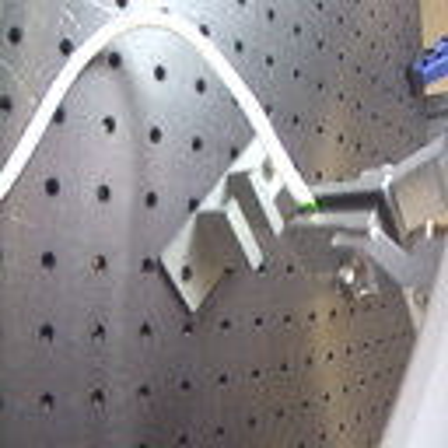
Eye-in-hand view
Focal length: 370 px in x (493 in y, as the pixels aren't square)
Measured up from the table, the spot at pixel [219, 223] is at 0.8 in.
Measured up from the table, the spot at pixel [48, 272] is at 0.0 in.
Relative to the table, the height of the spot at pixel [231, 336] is 0.0 in.
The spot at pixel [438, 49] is 1.1 in above the table.
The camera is 6.6 in above the table.
